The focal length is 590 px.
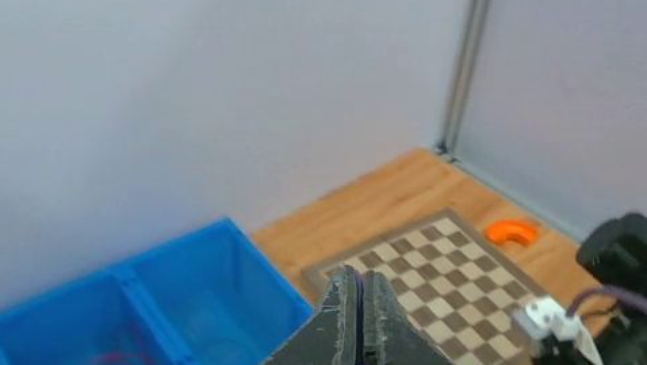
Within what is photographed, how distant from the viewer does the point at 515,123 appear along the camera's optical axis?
106.0 centimetres

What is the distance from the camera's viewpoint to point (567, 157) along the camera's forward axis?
0.997 metres

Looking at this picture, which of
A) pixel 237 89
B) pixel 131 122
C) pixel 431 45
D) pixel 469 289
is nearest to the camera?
pixel 131 122

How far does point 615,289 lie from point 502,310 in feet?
1.036

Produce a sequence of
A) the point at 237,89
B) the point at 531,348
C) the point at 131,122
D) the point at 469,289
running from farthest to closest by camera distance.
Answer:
the point at 469,289 > the point at 237,89 > the point at 131,122 > the point at 531,348

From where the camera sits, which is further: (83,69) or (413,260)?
(413,260)

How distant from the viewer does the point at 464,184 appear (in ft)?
3.485

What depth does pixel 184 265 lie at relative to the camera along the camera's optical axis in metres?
0.770

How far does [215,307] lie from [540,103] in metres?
0.640

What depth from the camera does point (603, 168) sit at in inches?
37.65

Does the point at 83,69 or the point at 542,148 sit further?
the point at 542,148

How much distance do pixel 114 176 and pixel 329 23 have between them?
1.144 ft

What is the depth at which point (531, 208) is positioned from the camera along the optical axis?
1082 mm

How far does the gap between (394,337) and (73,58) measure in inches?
23.13

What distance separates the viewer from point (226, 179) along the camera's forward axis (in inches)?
32.84

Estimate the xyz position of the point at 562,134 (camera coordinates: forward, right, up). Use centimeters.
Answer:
(99.2, 41.5, 8.3)

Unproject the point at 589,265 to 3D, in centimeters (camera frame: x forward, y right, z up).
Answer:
(50.3, 23.8, -7.4)

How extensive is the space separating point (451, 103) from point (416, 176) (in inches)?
6.88

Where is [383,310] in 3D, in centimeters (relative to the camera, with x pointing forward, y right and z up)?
(11.0, 1.2, -2.4)

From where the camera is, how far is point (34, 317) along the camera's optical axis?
669 millimetres

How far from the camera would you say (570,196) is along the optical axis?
1023 millimetres

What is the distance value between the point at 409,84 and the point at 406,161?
0.160 m
